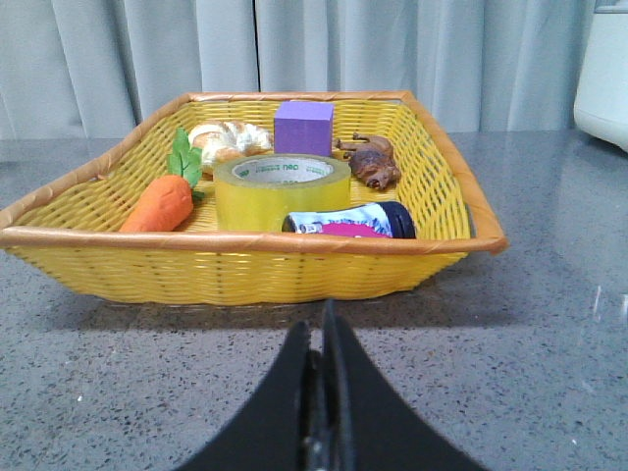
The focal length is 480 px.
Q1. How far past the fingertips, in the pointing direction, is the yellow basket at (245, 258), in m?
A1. 0.139 m

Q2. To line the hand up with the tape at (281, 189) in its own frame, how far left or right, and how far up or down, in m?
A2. left 0.026 m, then down 0.026 m

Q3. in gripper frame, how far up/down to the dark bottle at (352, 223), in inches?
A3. down 1.3 in

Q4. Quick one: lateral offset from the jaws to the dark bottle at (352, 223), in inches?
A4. right 0.8 in

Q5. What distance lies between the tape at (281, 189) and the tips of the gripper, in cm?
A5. 23.2 cm

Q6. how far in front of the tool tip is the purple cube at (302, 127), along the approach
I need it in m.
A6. 0.407 m

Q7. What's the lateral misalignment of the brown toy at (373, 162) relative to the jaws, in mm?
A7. right 55 mm

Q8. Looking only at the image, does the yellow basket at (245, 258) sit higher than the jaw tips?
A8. yes

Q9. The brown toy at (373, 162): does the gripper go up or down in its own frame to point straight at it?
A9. down

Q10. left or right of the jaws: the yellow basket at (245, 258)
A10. left

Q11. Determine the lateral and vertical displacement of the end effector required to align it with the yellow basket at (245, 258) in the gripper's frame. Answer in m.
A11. left 0.039 m, then down 0.038 m

